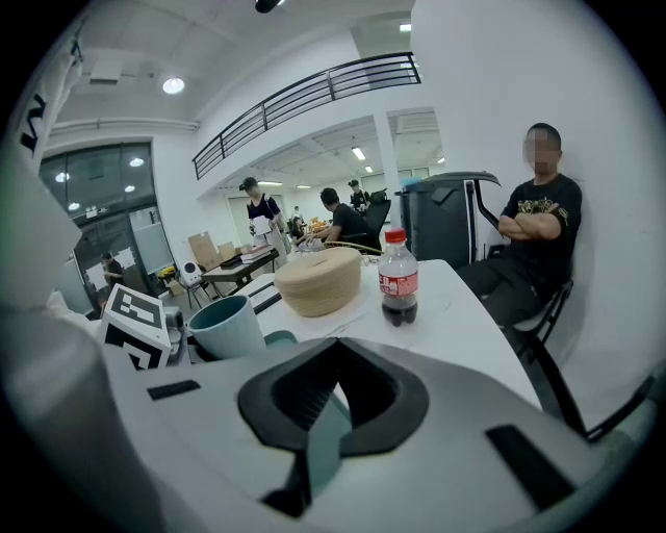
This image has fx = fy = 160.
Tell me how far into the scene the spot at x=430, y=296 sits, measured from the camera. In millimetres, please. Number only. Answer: 300
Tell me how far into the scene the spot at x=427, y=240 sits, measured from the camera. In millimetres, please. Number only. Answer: 1022
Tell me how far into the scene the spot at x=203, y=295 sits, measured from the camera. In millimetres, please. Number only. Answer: 2354
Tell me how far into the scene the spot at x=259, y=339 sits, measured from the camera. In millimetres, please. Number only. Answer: 187
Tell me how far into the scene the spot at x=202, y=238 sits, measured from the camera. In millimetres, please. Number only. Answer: 3784
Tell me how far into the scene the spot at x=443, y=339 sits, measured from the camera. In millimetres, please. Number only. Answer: 198
